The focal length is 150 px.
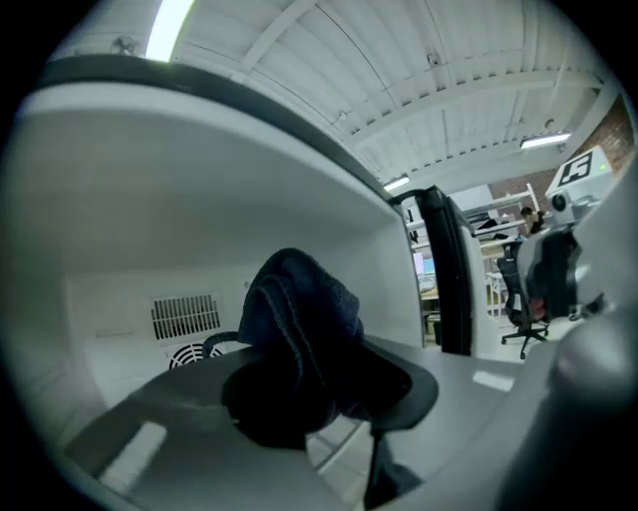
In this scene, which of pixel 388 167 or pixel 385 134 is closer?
pixel 385 134

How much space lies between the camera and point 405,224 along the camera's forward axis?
16.1 cm

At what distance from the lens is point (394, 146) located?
6.086 ft

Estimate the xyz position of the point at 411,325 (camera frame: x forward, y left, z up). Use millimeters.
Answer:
(142, -93, -71)

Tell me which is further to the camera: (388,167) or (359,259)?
(388,167)

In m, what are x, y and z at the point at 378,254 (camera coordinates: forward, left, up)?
(0.164, -0.060, 0.007)

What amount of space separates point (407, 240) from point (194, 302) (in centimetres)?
27.0

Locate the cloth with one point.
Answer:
(298, 320)

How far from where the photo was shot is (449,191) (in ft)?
8.039

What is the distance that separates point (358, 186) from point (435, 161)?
11.157ft

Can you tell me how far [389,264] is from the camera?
157mm

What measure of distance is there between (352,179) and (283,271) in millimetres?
70

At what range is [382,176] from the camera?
2.643 metres

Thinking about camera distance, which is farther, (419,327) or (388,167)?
(388,167)

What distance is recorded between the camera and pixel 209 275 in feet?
0.583

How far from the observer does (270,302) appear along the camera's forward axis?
0.079 metres

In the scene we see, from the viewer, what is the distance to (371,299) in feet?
0.560

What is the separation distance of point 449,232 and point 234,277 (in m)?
0.277
